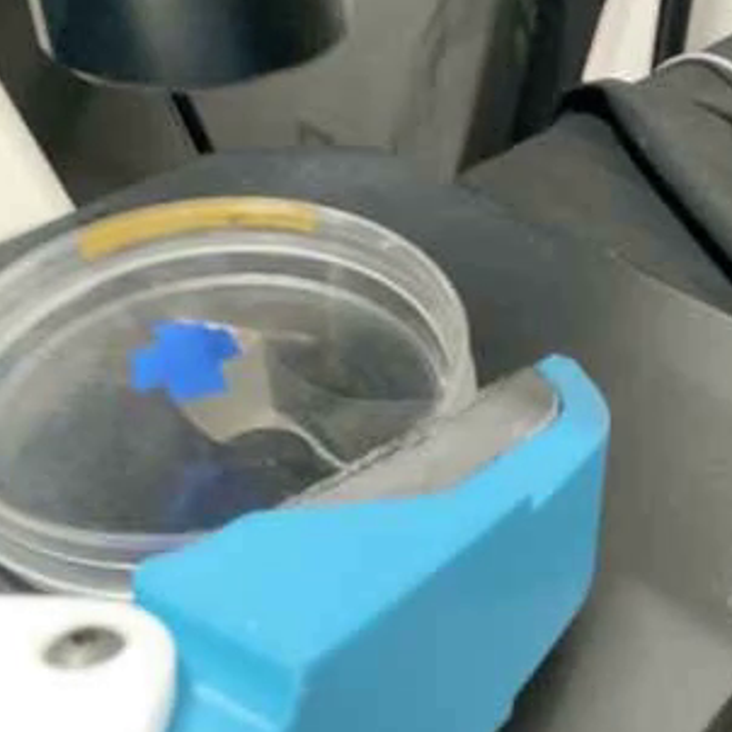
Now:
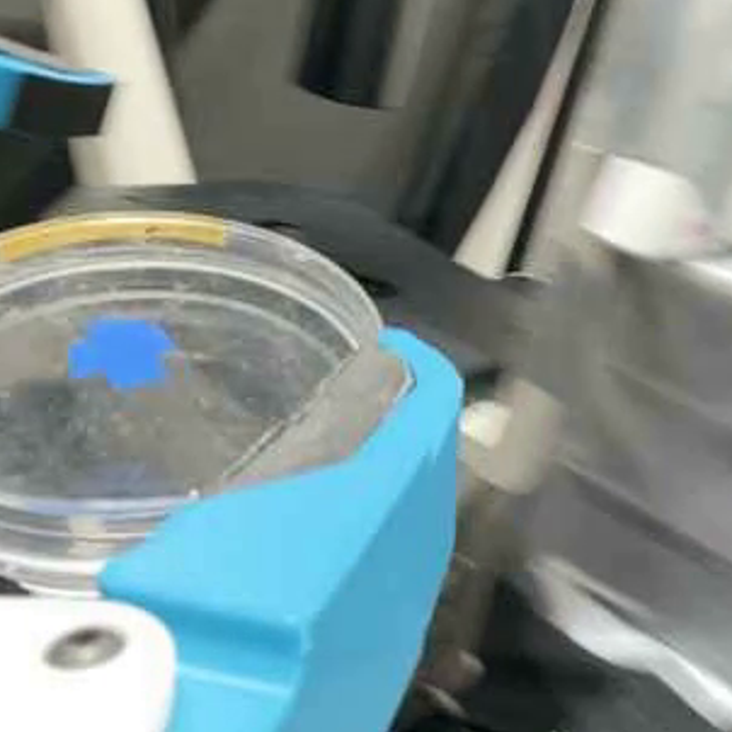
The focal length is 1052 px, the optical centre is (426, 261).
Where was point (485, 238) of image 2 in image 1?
[633, 6]
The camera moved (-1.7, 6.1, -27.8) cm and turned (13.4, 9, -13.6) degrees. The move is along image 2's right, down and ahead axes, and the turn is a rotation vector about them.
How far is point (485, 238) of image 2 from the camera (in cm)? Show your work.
In image 1: (633, 6)
Lens distortion: small
Without the rotation = (633, 6) rotated by (-13.4, -9, 13.6) degrees = (486, 292)
Disparity in y = 292 - 238 = 54 px
Pixels from centre = 292 - 261 = 31 px
Depth = (focal length * move down - pixels from centre * move ahead) / disparity = (1052 * 6.1 - 31 * (-27.8)) / 54 = (6417.2 - (-861.8)) / 54 = 7279 / 54 = 134.8 cm
